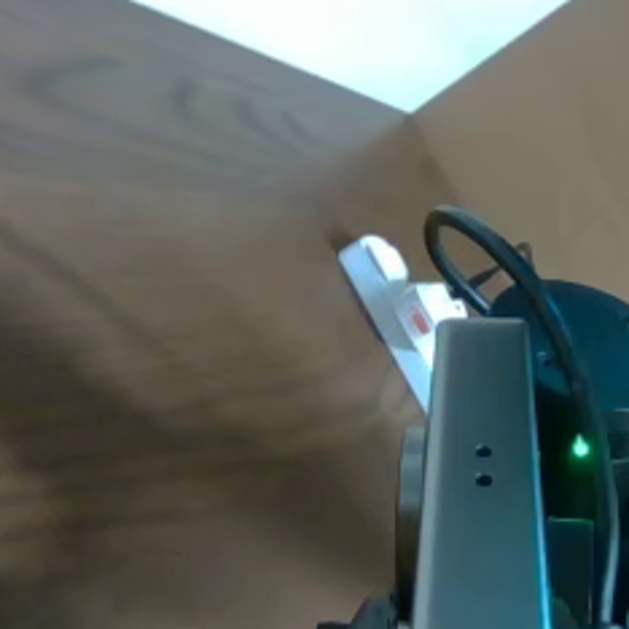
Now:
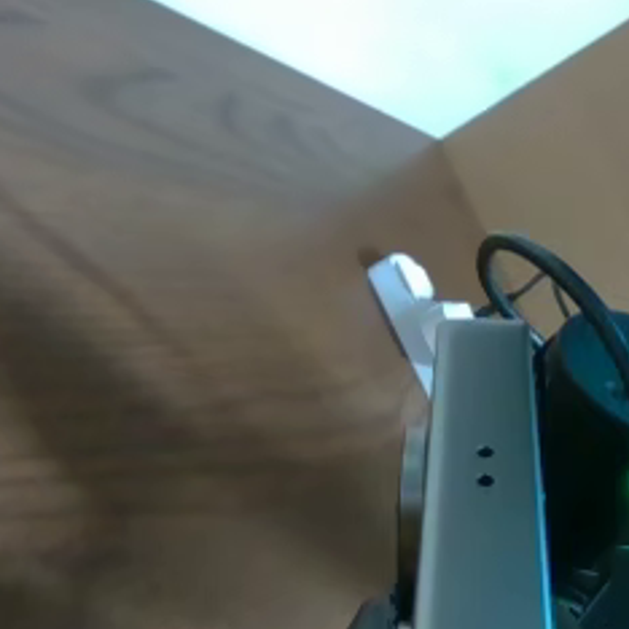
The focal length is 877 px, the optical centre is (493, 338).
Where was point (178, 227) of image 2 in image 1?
[131, 223]
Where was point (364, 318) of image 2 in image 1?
[337, 303]
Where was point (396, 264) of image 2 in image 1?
[367, 247]
